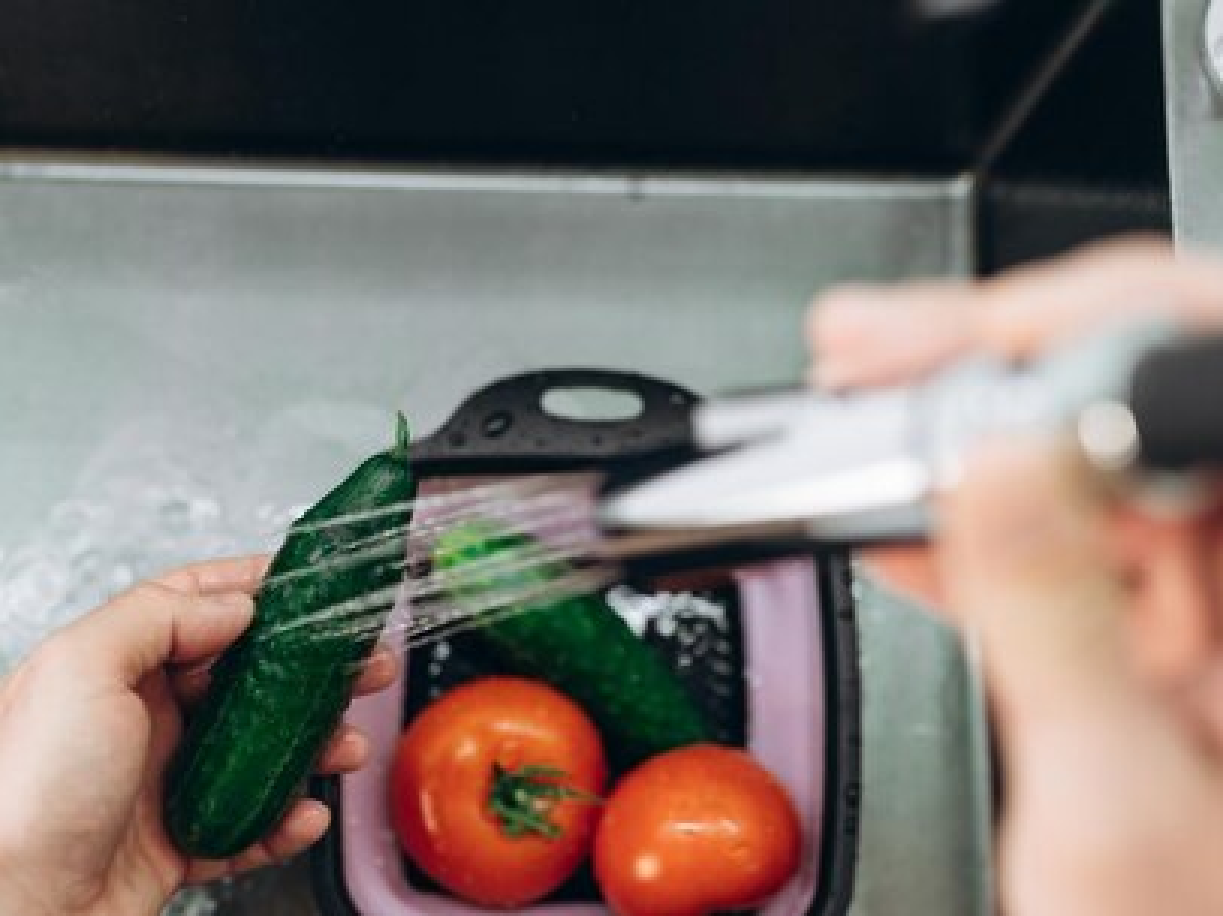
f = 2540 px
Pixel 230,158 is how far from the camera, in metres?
That's 0.959 m.
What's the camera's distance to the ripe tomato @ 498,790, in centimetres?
That's 82.2 cm.
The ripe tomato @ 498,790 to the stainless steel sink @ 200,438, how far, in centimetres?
Just about 20.2 cm.
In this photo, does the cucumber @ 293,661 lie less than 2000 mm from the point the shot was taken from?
yes
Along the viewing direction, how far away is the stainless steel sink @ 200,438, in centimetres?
It's about 93.4 cm away.
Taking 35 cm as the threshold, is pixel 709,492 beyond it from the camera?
yes
